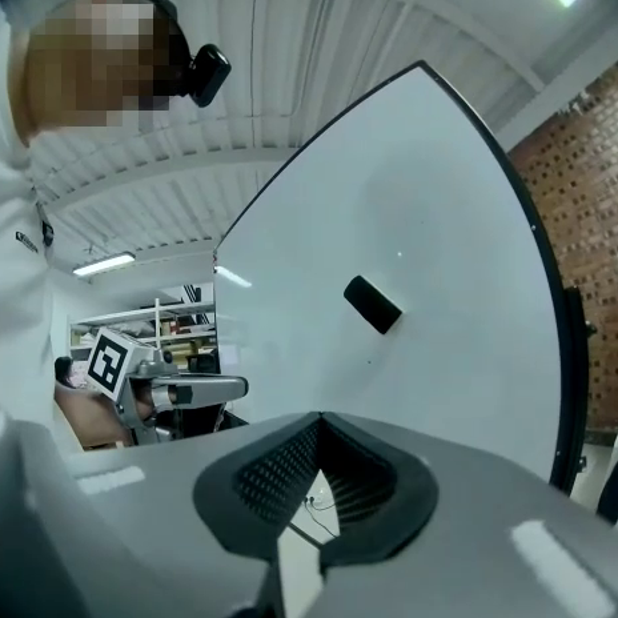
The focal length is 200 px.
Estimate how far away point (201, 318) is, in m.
3.167
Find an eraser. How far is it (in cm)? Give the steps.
Pixel: (372, 303)
Edge pixels: (347, 283), (393, 324)
Size in pixels = sqrt((393 - 347)**2 + (324 - 283)**2) = 62 px
Physical size ~ 12.6 cm
Distance = focal length * physical size / size in pixels = 200 * 12.6 / 62 = 40.6 cm
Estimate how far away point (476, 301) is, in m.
0.268
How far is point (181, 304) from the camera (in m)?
2.612
